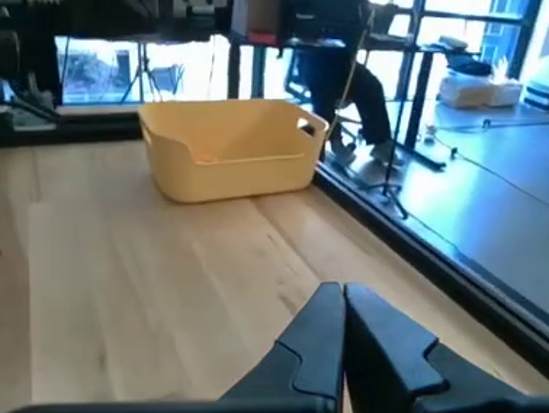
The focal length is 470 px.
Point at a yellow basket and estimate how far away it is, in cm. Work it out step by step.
Position in the image: (243, 163)
Endpoints: (146, 152), (321, 148)
Apparent size = √((321 - 146)² + (152 - 148)²) = 175 px
Real size ≈ 19.2 cm
Depth = focal length × real size / apparent size = 470 × 19.2 / 175 = 51.6 cm
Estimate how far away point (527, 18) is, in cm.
472.2
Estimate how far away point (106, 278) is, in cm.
38.2
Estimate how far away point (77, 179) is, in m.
0.54
